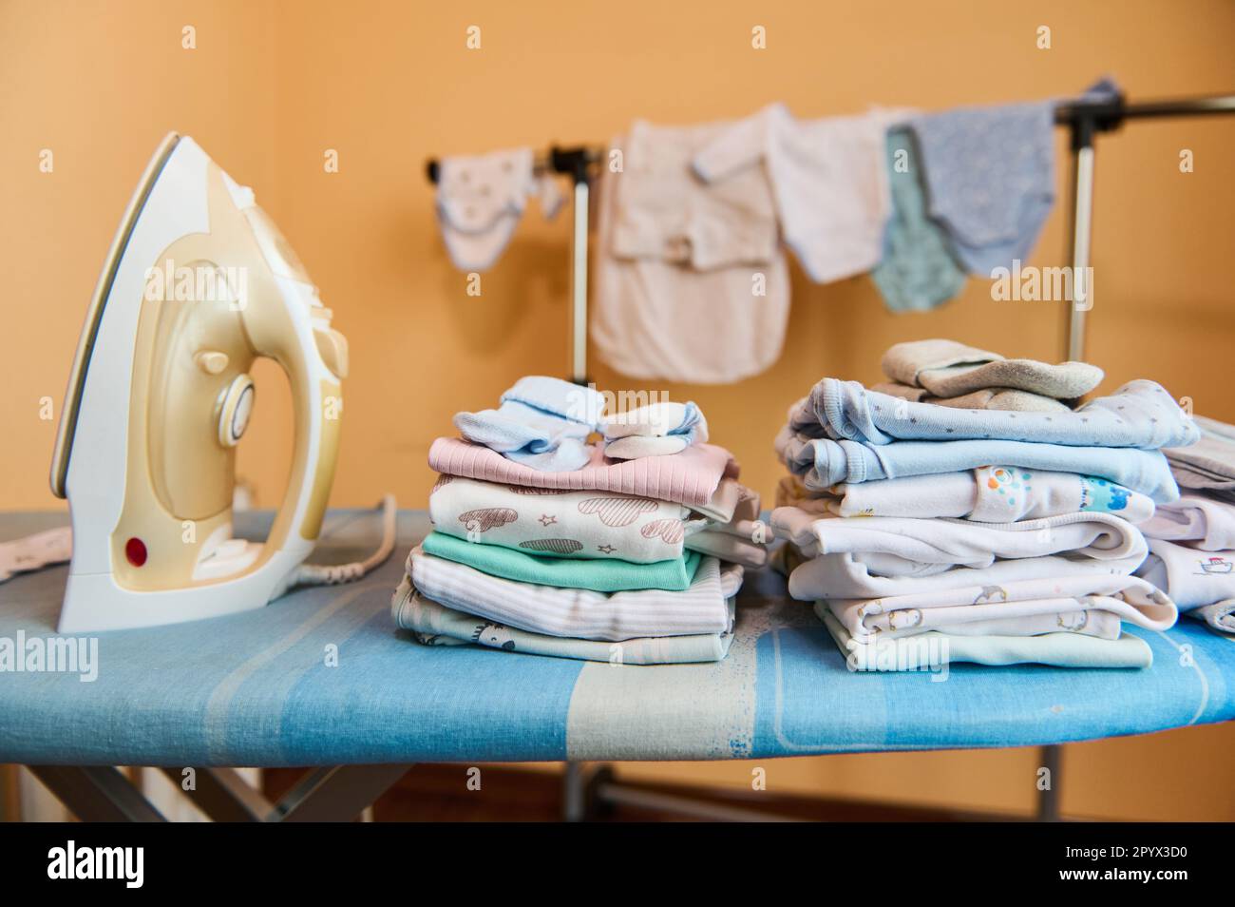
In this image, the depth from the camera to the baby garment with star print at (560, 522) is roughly 54.8 centimetres.
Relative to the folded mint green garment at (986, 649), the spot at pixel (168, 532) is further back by 8.6 centimetres.
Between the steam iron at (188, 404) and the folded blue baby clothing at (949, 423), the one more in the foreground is the folded blue baby clothing.
